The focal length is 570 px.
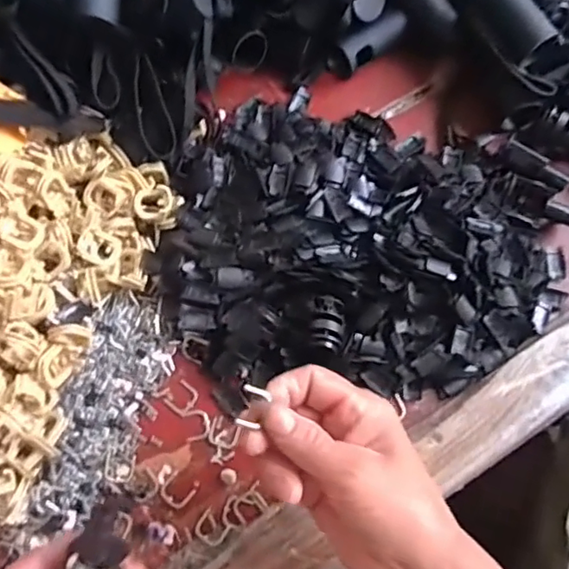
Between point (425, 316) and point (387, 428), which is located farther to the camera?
point (425, 316)

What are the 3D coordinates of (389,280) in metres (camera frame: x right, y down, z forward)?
(0.065, -0.002, 0.364)

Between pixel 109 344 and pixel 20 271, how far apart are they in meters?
0.069

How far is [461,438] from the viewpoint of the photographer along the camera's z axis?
1.156ft

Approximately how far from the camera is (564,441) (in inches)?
15.10

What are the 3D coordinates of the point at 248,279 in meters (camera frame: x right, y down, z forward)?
(-0.024, -0.003, 0.371)

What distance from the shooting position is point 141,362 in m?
0.365

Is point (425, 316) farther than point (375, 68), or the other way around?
point (375, 68)

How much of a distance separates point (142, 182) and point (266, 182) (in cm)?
8.7

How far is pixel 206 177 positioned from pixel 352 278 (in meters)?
0.128

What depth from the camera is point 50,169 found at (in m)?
0.372

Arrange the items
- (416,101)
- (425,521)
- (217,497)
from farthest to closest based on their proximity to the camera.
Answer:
1. (416,101)
2. (217,497)
3. (425,521)

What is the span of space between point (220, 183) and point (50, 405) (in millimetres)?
187

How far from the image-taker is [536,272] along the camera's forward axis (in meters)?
0.394

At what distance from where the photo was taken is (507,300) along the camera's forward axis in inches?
14.98

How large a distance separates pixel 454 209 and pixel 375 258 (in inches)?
2.93

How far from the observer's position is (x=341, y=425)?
0.914 feet

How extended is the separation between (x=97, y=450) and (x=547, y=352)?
29.1cm

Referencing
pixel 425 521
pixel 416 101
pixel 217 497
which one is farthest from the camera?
pixel 416 101

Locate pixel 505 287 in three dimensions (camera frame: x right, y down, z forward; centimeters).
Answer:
(14.3, 0.3, 38.2)

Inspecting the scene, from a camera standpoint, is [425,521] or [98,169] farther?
[98,169]

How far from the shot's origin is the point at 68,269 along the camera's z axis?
13.95 inches

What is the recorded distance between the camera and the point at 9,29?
35.7 centimetres
